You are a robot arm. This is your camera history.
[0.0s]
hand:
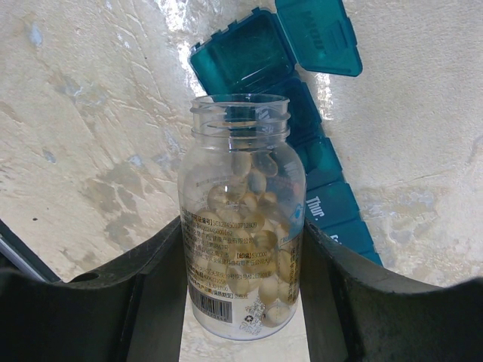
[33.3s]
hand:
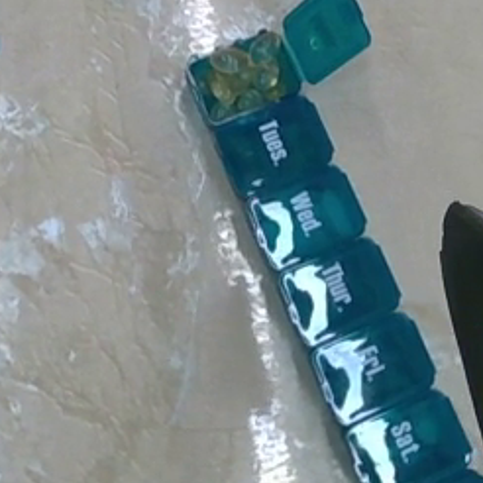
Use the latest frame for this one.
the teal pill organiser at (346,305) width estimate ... 24 mm
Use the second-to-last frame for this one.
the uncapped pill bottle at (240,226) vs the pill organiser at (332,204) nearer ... the uncapped pill bottle
